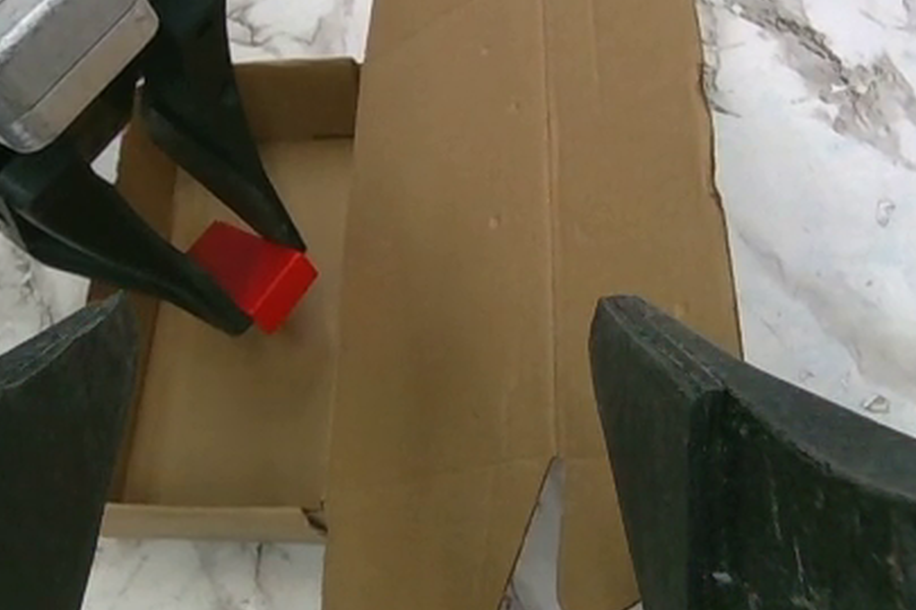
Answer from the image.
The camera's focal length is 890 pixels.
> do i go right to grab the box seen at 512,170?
Yes.
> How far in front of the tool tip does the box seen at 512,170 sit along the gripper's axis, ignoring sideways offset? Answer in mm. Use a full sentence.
Along the tool axis, the box seen at 512,170 sits beyond the tool tip by 99 millimetres.
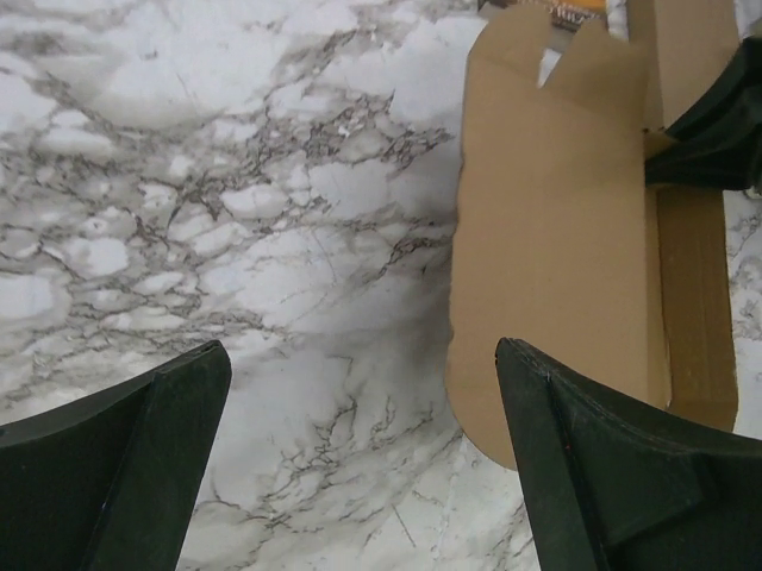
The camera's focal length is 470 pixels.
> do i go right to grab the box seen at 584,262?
Yes.
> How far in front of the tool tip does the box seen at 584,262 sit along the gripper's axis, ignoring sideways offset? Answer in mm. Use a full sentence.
Along the tool axis, the box seen at 584,262 sits beyond the tool tip by 100 millimetres.
